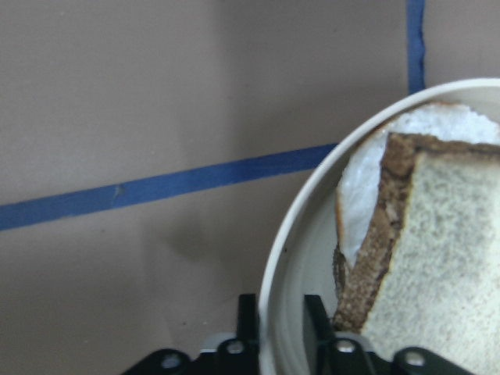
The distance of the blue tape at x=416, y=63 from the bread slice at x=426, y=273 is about 9.6 cm.
